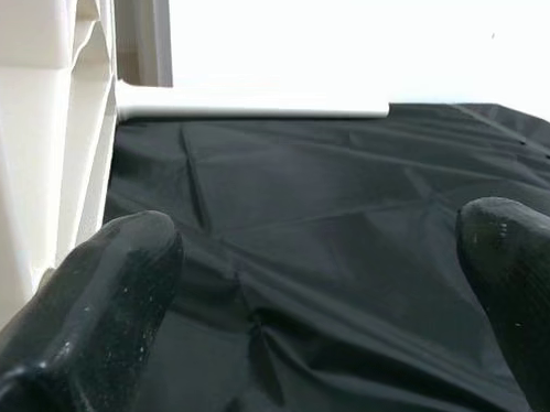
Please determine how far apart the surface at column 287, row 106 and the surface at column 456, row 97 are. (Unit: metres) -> 0.354 metres
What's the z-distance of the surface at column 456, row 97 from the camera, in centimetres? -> 77.4 centimetres
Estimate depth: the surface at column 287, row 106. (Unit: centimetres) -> 59.9 centimetres
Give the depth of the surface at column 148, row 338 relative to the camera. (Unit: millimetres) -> 77 millimetres
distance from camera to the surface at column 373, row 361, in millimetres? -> 248 millimetres
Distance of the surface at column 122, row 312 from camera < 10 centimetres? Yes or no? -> yes
